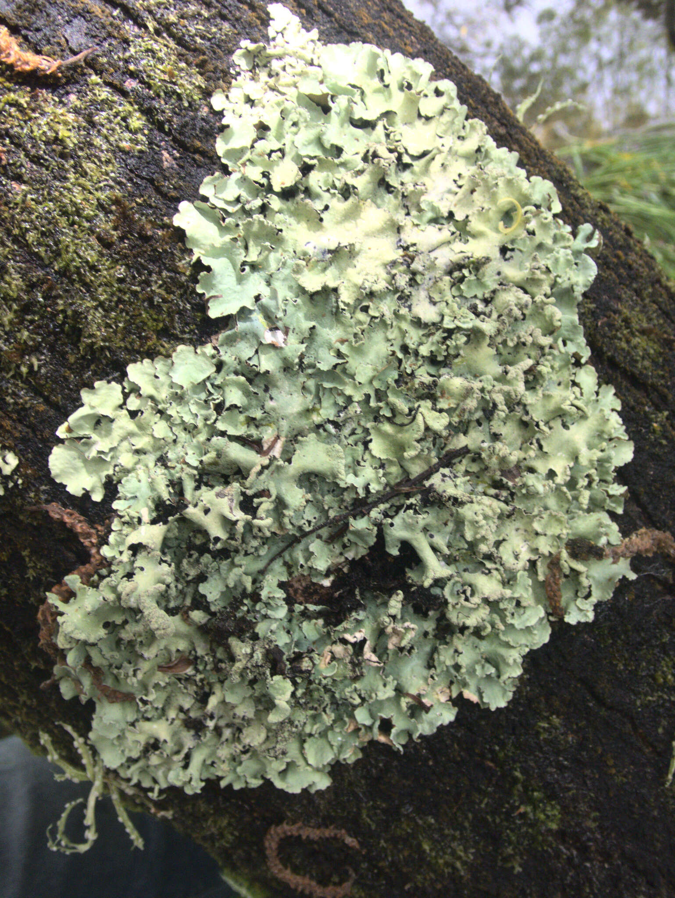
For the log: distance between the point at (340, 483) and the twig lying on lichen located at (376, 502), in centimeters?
0.9 centimeters
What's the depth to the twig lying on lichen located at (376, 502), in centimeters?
14.3 centimeters
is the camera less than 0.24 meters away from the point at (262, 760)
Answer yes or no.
yes
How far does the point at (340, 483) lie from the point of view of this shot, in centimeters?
14.0 centimeters
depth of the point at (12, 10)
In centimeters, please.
13.8 centimeters
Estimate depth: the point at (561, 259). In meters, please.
0.157 meters
